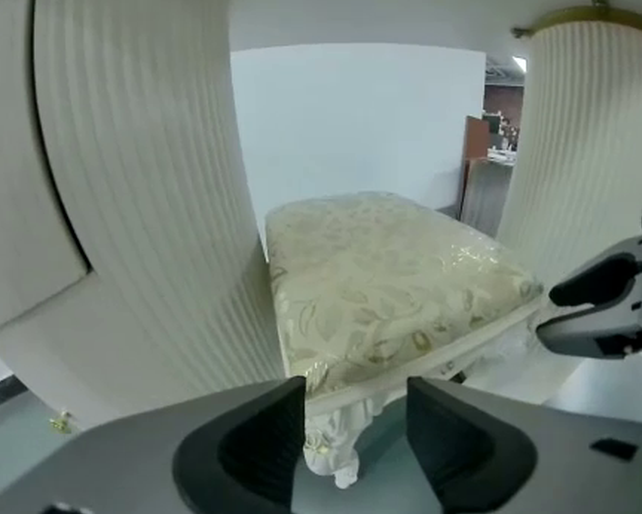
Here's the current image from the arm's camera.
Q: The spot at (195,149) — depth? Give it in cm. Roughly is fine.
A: 18 cm
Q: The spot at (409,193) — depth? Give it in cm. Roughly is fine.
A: 115 cm
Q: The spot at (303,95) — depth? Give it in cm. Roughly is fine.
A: 71 cm
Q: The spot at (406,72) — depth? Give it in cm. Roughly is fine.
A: 85 cm
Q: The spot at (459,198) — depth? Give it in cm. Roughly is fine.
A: 140 cm
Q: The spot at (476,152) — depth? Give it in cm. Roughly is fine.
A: 129 cm
